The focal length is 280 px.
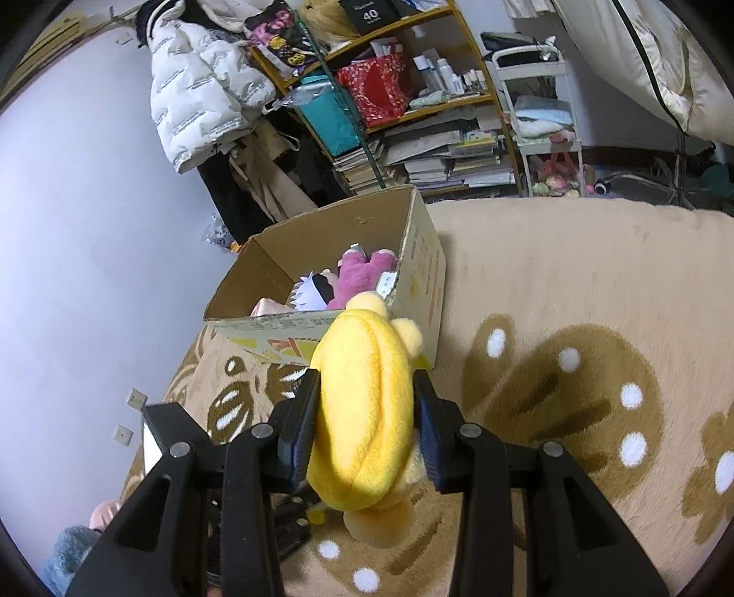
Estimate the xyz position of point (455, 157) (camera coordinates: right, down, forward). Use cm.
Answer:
(32.3, -52.7, 88.2)

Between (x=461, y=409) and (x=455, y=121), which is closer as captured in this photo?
(x=461, y=409)

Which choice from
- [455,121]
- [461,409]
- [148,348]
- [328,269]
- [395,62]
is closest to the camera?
[461,409]

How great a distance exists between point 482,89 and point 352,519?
3.377 ft

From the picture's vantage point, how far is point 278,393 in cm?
33.1

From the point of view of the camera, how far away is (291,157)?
42.52 inches

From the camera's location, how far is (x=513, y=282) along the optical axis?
0.264 meters

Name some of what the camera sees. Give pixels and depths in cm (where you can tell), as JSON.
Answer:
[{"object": "cluttered shelf", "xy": [413, 92], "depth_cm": 79.6}, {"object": "hanging white jacket", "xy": [202, 83]}, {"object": "white trolley", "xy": [544, 142], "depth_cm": 55.6}, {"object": "cardboard box", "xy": [422, 276], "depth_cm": 23.7}, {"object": "yellow plush toy", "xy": [367, 404], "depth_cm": 9.0}, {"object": "pink plush", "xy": [363, 276], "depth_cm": 27.7}]

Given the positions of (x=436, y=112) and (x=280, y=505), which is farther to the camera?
(x=436, y=112)

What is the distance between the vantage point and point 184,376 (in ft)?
1.630

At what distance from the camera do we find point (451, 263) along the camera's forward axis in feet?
1.061

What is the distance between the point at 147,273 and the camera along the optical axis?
3.233ft

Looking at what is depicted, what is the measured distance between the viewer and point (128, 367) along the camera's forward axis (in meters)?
0.927

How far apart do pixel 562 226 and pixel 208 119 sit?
3.128 feet

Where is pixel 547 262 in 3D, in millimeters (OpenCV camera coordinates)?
(194, -45, 255)

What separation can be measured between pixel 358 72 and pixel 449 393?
37.75 inches

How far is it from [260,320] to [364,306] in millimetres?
144

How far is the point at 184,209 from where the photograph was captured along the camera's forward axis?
3.515 ft
